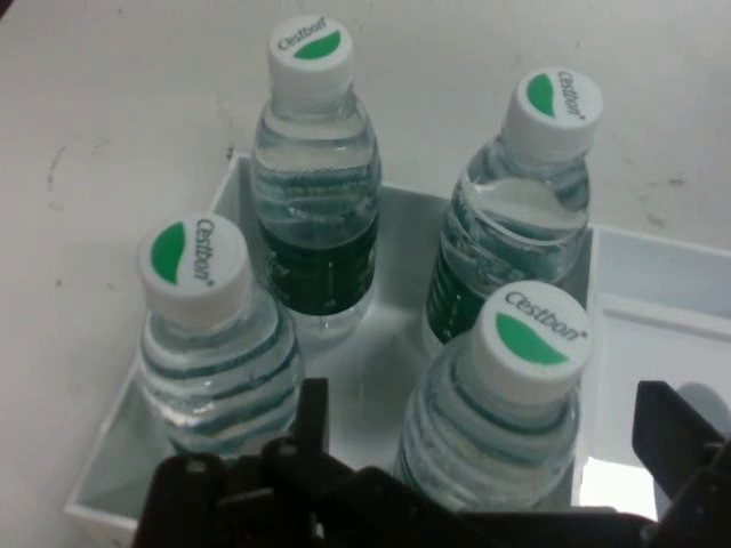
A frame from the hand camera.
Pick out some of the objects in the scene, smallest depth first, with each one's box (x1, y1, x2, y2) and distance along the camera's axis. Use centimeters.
- clear plastic water bottle: [395, 281, 591, 511]; 21.1 cm
- clear plastic water bottle: [138, 213, 304, 458]; 22.6 cm
- clear plastic water bottle: [424, 67, 603, 354]; 27.2 cm
- clear plastic water bottle: [251, 15, 381, 337]; 28.9 cm
- white plastic tray: [66, 155, 731, 548]; 32.9 cm

